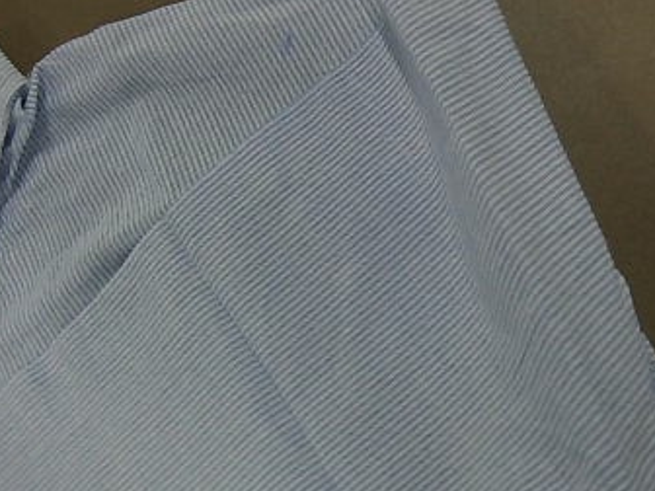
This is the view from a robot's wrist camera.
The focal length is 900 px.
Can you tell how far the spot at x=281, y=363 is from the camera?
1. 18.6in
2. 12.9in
2
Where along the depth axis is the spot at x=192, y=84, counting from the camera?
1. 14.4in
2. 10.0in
1
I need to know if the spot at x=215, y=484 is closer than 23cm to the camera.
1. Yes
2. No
2
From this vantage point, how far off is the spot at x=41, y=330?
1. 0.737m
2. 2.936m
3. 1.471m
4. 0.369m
4
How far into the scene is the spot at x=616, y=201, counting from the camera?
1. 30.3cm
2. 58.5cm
1
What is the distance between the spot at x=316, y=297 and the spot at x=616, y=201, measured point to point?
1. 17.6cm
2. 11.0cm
2
